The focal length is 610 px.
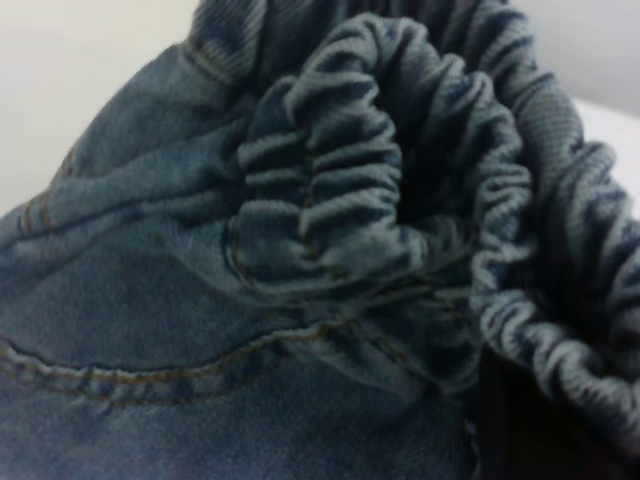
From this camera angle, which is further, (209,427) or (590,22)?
(590,22)

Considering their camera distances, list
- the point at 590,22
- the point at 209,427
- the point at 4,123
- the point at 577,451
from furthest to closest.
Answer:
the point at 590,22, the point at 4,123, the point at 209,427, the point at 577,451

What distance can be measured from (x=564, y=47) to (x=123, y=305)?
2.511 ft

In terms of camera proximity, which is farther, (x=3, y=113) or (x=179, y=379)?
(x=3, y=113)

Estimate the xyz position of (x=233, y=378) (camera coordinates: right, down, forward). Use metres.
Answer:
(-0.025, 0.035, 0.164)

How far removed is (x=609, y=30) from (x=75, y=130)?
2.183 feet

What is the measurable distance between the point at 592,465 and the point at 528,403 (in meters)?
0.017

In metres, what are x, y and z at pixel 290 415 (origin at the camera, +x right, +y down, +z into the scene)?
(-0.010, 0.045, 0.165)

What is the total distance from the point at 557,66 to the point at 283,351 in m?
0.771

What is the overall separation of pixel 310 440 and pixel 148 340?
2.00 inches

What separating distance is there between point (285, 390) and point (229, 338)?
0.068 feet

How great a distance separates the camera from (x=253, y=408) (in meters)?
0.164

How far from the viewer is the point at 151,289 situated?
164 mm

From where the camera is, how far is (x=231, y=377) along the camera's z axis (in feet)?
0.539

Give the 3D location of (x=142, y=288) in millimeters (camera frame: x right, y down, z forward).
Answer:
(-49, 11, 164)

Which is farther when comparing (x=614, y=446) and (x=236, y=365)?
(x=236, y=365)

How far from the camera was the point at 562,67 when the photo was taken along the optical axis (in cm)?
82.0

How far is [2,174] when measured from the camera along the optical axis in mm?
350

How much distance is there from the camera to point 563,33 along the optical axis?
0.761m

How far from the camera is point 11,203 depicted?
34.5 cm

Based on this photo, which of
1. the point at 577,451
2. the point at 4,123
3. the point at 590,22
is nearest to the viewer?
the point at 577,451

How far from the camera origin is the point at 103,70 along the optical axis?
41.5cm

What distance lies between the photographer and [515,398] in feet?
0.334
